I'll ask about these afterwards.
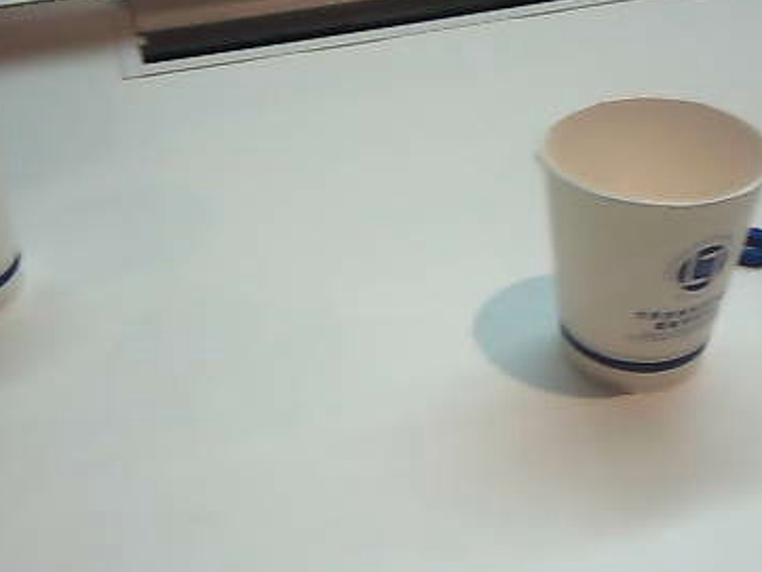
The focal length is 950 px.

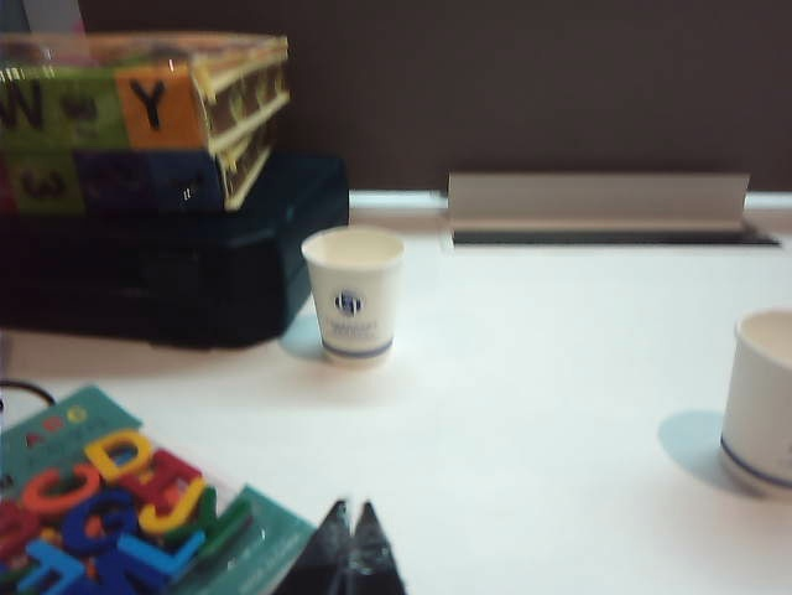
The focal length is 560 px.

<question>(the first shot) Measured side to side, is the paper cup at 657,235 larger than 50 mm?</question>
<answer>Yep.</answer>
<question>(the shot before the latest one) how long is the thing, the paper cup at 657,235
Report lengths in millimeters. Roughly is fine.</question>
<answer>Approximately 100 mm.</answer>
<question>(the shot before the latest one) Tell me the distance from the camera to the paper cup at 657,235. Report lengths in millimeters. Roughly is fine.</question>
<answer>Roughly 292 mm from the viewpoint.</answer>
